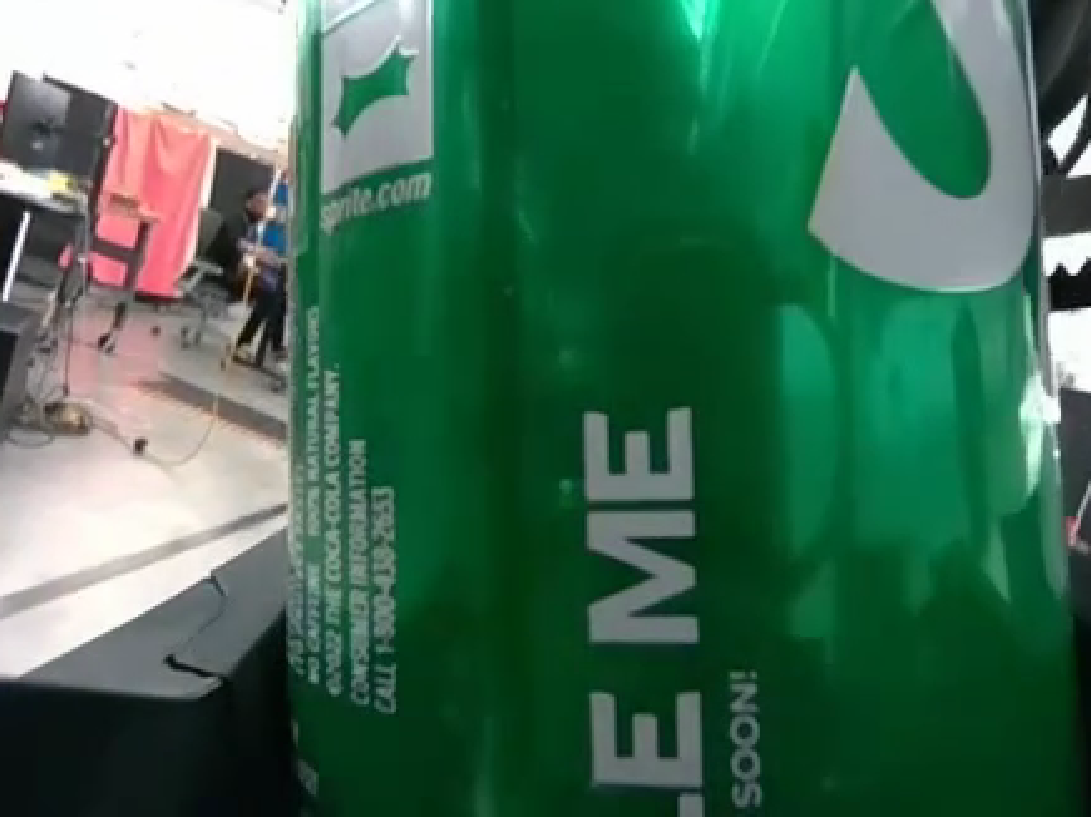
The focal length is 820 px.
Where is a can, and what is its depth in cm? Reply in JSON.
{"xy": [685, 367], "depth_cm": 5.5}
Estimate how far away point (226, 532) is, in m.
3.179
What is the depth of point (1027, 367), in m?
0.061
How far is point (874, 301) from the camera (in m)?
0.056
